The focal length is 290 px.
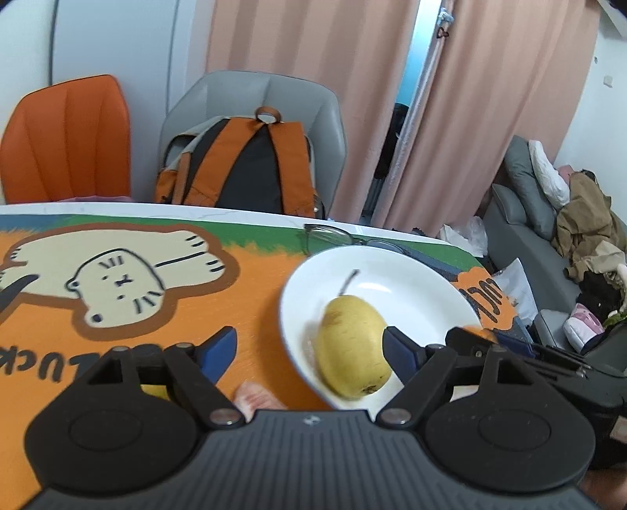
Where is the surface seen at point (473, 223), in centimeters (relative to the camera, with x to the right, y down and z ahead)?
(112.1, -26.2, 176.8)

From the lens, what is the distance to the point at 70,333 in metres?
0.20

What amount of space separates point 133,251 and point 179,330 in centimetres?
13.0

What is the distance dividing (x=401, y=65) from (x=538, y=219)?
1269mm

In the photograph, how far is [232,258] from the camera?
32.3cm

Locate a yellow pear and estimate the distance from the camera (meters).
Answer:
(352, 346), 0.195 meters

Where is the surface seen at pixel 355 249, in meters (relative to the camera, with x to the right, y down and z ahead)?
(0.048, -0.013, 0.311)

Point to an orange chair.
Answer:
(66,137)

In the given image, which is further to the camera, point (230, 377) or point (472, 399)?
point (230, 377)

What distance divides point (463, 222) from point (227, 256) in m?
1.97

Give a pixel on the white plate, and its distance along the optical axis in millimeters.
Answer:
[412,283], 313 millimeters

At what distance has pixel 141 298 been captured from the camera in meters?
0.25

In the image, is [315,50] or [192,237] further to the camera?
[315,50]

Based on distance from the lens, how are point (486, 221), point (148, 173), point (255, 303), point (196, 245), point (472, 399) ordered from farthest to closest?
point (486, 221)
point (148, 173)
point (196, 245)
point (255, 303)
point (472, 399)

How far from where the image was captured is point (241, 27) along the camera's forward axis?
955mm

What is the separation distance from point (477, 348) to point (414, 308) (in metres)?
0.14

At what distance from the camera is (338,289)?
0.957 feet

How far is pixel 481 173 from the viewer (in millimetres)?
1615

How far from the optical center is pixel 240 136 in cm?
59.4

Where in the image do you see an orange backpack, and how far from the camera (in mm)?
(243,165), 577 mm

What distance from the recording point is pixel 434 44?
1051 mm
